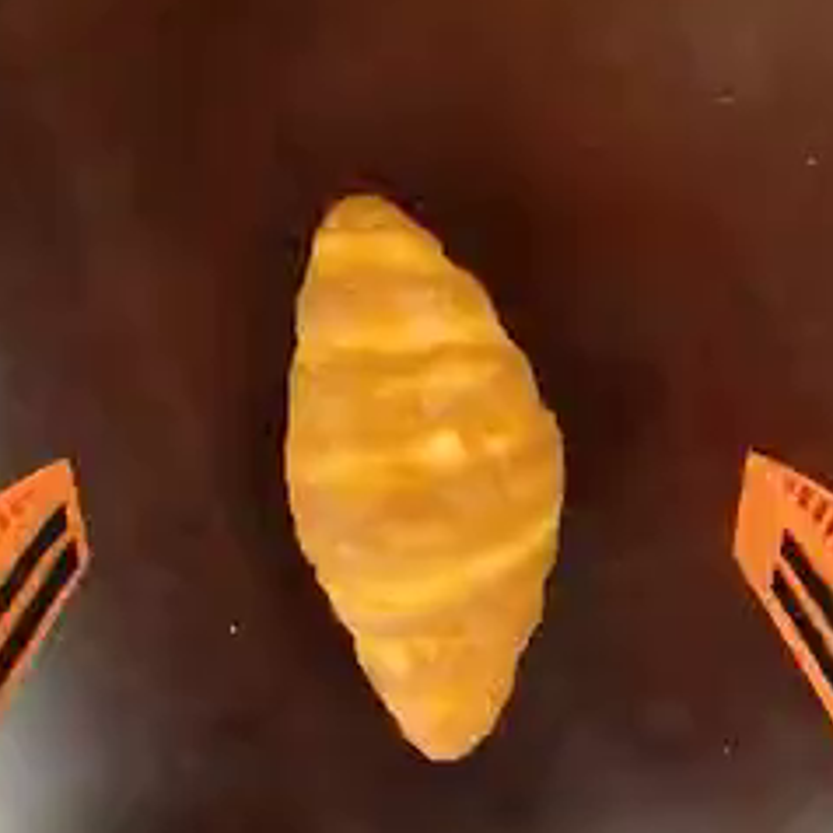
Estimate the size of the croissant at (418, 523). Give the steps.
Real size ≈ 12.3 cm
Edges: (402, 734), (441, 249)
Size in the image = √((441 - 402)² + (734 - 249)²) = 487 px
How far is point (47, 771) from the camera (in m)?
0.253
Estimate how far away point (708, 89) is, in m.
0.214
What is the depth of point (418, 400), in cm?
18.9
